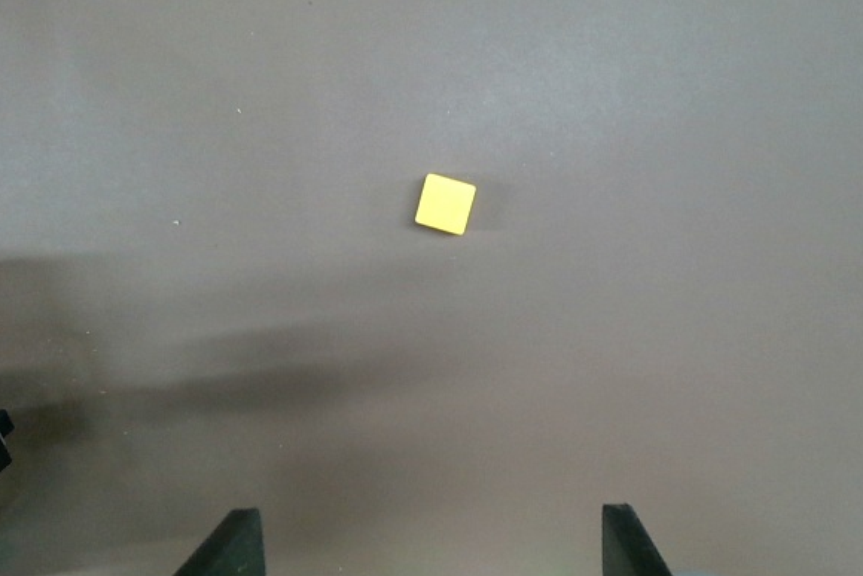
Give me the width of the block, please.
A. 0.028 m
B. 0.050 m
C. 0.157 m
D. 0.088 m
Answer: B.
